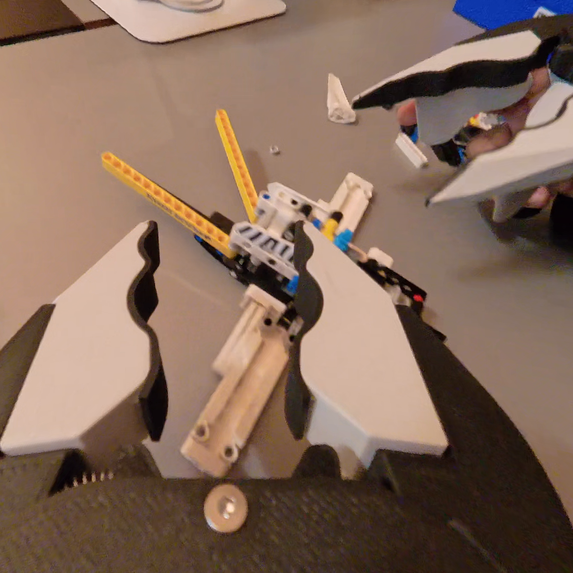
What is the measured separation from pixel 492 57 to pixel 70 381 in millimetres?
257

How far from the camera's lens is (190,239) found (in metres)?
0.243

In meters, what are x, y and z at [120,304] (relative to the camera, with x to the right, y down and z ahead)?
(-0.042, 0.004, 0.087)

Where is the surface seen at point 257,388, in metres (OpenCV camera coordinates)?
(-0.017, 0.053, 0.198)

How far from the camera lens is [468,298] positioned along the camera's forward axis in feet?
0.880

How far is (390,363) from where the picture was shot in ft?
0.270

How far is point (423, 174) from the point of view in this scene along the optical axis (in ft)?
1.091

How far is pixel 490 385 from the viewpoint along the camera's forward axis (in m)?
0.237

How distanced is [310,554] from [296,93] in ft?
1.296

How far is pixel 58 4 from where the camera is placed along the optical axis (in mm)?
377

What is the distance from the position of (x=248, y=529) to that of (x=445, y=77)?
242 millimetres

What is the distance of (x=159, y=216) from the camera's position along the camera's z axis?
24.7cm

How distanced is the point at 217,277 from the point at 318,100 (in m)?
0.241

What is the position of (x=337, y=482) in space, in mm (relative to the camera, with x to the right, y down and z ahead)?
(7, 28, 57)

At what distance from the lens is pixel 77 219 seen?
23.1 centimetres

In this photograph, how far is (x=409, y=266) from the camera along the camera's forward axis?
273mm

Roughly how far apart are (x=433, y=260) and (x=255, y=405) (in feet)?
0.561
